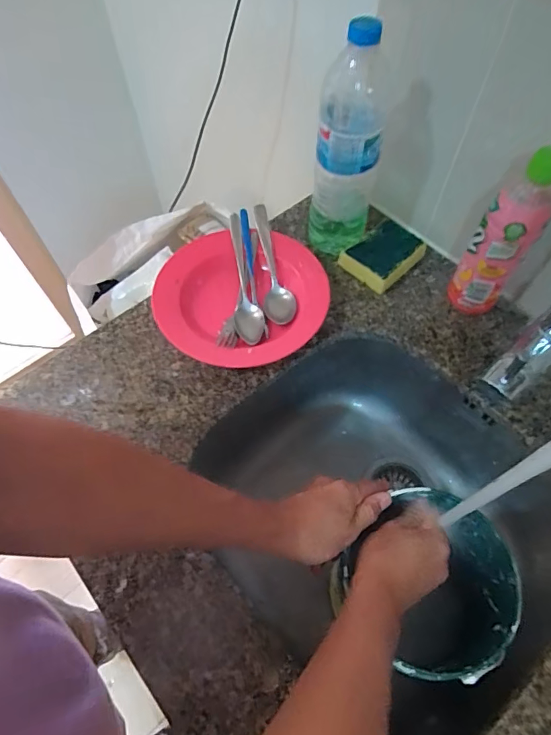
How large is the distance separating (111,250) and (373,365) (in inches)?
19.54

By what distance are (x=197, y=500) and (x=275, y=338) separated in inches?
9.10

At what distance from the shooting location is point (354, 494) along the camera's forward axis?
459 millimetres

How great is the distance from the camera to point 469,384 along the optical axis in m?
0.525

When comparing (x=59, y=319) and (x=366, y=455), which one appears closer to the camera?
(x=366, y=455)

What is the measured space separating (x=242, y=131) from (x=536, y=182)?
455mm

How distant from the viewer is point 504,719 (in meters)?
0.372

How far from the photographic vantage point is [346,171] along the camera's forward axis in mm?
500

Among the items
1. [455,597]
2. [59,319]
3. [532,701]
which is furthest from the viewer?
[59,319]

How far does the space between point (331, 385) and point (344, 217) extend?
0.263 meters

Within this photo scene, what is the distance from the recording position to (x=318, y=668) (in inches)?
13.31

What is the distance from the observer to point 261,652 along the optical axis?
1.308 feet

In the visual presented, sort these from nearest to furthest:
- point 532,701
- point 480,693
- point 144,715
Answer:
point 532,701
point 480,693
point 144,715

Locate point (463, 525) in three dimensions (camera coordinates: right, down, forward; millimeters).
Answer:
(208, 175, 491)

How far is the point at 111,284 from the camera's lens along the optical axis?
82.1 cm

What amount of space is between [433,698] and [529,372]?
0.391 m

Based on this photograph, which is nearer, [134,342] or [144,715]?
[134,342]

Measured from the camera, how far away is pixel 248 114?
668 millimetres

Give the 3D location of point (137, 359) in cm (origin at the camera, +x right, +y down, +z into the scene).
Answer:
(-17.0, -1.0, 54.7)

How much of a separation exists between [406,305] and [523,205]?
0.180 meters

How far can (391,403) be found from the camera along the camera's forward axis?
705 mm

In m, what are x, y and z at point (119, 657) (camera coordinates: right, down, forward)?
(-0.374, 0.697, 1.067)

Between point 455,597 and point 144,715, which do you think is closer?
point 455,597
